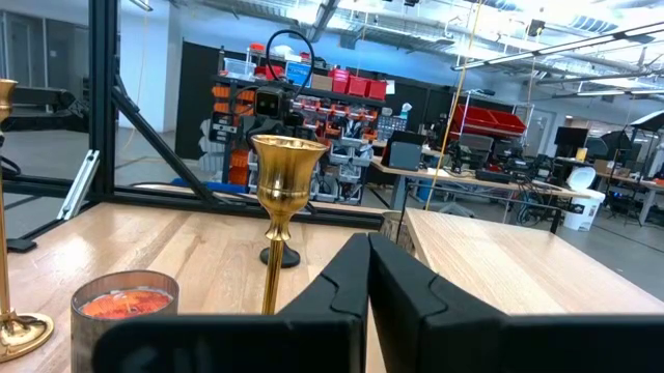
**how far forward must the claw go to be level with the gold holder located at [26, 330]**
About 6.0 inches

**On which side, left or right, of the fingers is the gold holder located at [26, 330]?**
Left

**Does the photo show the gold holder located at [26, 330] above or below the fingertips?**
Below

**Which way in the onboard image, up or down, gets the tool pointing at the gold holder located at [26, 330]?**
Down

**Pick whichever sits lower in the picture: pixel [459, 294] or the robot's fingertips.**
Pixel [459, 294]

